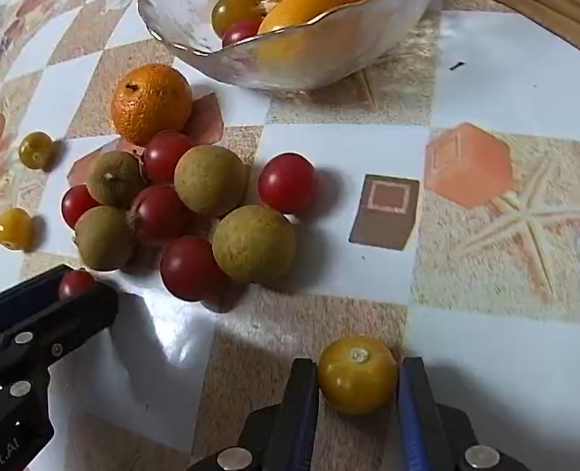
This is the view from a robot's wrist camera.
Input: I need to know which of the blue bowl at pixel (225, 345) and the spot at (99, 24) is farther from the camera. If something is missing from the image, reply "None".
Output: None
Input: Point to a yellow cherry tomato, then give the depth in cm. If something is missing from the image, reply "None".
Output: (357, 374), 11 centimetres
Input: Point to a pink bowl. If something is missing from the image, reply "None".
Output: None
